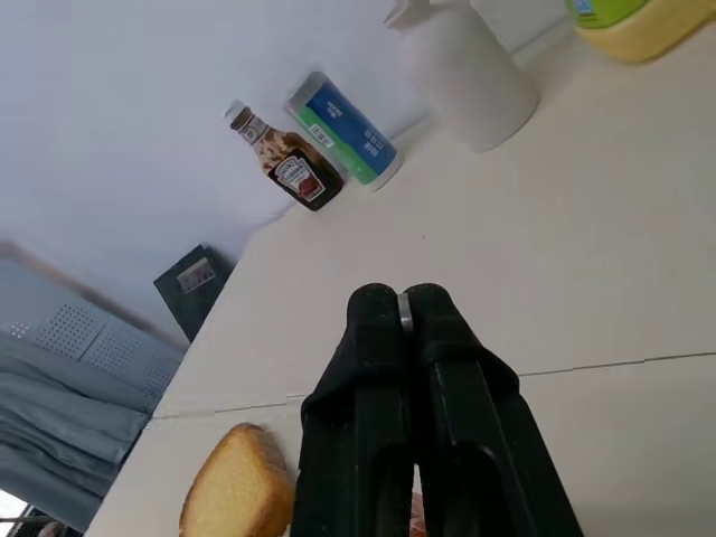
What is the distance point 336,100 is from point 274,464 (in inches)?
14.39

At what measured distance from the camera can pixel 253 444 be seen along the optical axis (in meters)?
0.351

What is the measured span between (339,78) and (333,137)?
128 mm

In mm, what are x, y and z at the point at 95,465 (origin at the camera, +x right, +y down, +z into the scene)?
(-695, 529, 1183)

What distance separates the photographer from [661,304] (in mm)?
200

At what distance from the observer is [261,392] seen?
439 millimetres

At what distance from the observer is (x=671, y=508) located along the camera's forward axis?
0.155 meters

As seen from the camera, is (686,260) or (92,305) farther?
(92,305)

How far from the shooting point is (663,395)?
177 mm

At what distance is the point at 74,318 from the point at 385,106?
1.179 m

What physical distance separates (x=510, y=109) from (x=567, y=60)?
0.077 m

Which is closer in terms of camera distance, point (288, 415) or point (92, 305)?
point (288, 415)

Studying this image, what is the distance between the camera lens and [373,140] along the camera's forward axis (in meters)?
0.504

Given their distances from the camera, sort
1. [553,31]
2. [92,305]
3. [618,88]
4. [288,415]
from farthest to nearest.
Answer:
[92,305]
[553,31]
[288,415]
[618,88]

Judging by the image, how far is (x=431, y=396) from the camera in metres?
0.065

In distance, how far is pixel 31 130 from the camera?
2.680 feet

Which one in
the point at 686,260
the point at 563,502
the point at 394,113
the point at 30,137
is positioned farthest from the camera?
the point at 30,137

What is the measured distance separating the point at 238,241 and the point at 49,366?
73.7cm

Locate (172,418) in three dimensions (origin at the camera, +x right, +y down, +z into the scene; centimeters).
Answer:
(-24.0, 19.8, 58.6)

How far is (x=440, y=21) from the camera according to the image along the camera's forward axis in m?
0.338

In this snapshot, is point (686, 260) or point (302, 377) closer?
point (686, 260)

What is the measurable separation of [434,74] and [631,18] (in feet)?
0.442

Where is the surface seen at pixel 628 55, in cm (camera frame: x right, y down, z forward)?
(18.9, -14.8, 30.1)
